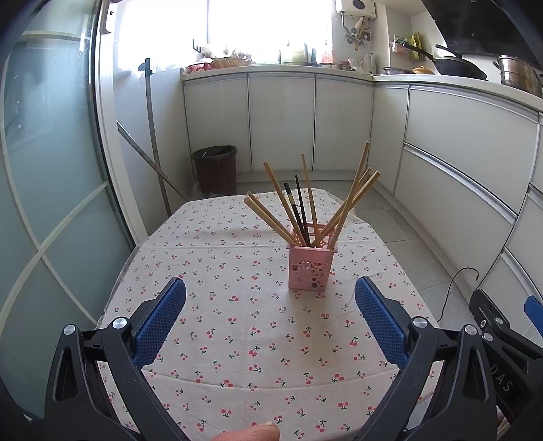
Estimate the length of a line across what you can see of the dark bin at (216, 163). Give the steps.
Physical size: about 21.9 cm
Edges: (196, 172), (236, 169)
Size in the image = sqrt((236 - 196)^2 + (172 - 169)^2) = 40 px
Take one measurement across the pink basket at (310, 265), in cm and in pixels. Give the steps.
Physical size: about 6.8 cm
Edges: (289, 261), (332, 260)
Size in the image = sqrt((332 - 289)^2 + (261 - 260)^2) = 43 px
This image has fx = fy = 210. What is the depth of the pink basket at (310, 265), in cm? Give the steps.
Depth = focal length * physical size / size in the image = 210 * 6.8 / 43 = 33.2 cm
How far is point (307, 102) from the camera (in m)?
1.11
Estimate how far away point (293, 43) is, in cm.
113.3
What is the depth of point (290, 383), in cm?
22.1
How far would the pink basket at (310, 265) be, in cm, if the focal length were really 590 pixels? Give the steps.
Depth = focal length * physical size / size in the image = 590 * 6.8 / 43 = 93.3 cm
